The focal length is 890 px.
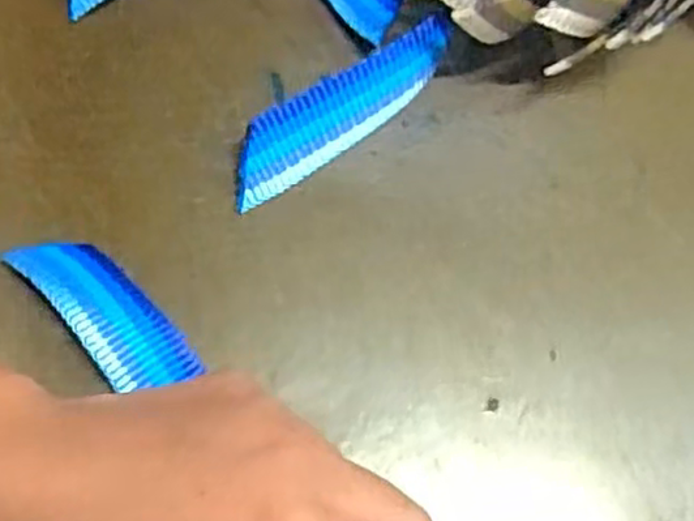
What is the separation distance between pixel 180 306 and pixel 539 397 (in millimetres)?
114

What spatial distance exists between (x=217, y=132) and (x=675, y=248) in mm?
156

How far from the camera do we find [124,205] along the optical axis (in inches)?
11.21

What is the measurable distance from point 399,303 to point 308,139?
6.1 cm

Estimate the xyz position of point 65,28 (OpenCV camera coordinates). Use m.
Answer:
(-0.099, -0.082, 0.307)

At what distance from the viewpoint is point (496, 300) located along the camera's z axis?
0.283 meters

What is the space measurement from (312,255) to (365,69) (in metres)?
0.061

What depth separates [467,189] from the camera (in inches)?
11.66

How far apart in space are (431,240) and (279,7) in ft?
0.331

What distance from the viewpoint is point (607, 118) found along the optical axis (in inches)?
12.08

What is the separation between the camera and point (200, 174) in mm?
292

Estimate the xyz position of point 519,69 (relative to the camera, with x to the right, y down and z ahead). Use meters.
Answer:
(0.060, -0.066, 0.314)

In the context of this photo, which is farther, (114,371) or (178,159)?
(178,159)

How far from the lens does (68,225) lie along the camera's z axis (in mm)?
279

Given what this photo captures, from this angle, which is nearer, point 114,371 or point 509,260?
point 114,371

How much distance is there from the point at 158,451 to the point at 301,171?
113mm

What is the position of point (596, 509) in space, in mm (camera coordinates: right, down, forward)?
(75, 75, 271)

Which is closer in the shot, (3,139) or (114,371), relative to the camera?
(114,371)

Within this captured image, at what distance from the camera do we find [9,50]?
11.90 inches

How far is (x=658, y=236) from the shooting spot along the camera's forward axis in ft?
0.981

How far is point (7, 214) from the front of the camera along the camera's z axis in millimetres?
281
